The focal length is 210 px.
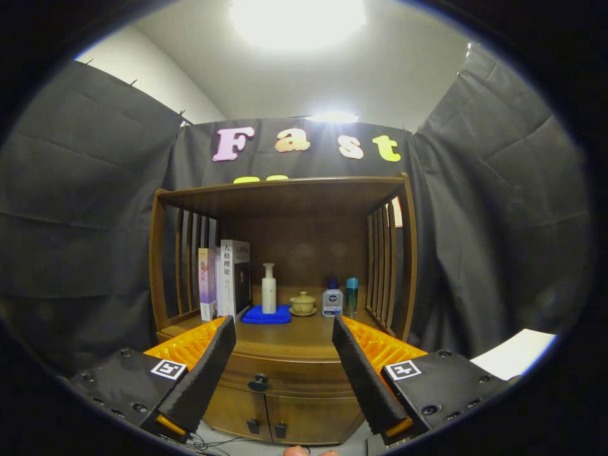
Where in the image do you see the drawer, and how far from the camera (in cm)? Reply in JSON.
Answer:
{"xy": [285, 373], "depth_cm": 30.7}

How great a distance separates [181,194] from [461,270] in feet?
3.888

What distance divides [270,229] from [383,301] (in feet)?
1.486

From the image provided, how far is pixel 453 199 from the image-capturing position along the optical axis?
997 millimetres

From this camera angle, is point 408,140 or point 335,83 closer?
point 408,140

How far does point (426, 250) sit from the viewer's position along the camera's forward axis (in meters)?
1.093

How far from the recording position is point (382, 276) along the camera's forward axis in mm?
506

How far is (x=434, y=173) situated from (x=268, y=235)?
4.084 feet

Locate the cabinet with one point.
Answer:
(285, 411)

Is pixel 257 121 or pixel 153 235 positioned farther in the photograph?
pixel 257 121

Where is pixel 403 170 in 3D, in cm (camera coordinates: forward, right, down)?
(136.9, 74.5, -49.2)

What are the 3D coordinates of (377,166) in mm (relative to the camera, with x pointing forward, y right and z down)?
(1360, 529, -501)

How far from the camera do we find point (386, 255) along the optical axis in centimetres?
47.6

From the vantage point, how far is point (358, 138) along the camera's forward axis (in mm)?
1436

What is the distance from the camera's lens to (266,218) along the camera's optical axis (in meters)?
0.722

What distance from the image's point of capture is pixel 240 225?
727 millimetres

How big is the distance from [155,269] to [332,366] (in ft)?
1.435

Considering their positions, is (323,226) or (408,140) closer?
(323,226)

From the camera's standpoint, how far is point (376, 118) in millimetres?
2475
